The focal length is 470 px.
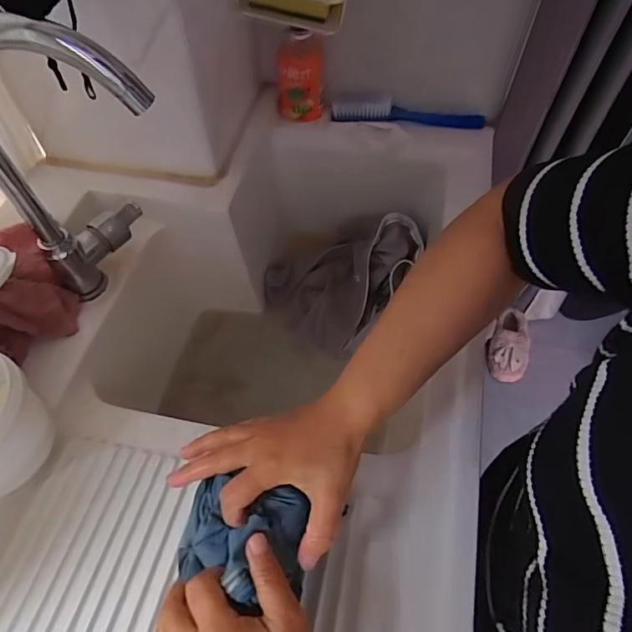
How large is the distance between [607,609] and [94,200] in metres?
0.664

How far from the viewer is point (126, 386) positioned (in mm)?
648

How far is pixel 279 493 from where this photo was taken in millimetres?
373

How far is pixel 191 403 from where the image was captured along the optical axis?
2.220 feet

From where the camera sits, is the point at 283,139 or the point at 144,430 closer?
the point at 144,430

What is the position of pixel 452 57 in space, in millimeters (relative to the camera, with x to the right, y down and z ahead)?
(195, -368, 665)

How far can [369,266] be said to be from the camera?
744 millimetres

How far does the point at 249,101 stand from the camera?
2.245ft

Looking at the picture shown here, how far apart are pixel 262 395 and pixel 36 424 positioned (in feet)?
1.020

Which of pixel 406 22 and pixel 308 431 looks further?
pixel 406 22

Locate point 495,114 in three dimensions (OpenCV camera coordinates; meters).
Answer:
(0.276, -0.311, 0.719)

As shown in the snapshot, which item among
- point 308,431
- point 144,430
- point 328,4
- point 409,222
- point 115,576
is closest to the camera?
point 308,431

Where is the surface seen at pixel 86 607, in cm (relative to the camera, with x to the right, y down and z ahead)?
(-20.2, 25.7, 41.2)

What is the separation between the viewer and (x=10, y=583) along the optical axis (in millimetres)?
428

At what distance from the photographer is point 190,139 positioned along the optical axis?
64.4 centimetres

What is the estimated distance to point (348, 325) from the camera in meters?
0.731

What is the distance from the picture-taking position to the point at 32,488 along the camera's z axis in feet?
1.599

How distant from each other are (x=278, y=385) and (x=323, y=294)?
16.1cm

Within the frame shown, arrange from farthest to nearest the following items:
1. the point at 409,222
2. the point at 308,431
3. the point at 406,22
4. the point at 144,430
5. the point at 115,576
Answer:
the point at 409,222 > the point at 406,22 > the point at 144,430 > the point at 115,576 > the point at 308,431

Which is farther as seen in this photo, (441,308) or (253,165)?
(253,165)

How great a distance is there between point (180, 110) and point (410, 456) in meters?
0.502

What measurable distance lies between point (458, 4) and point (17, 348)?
27.21 inches

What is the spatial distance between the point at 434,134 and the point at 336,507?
1.952ft
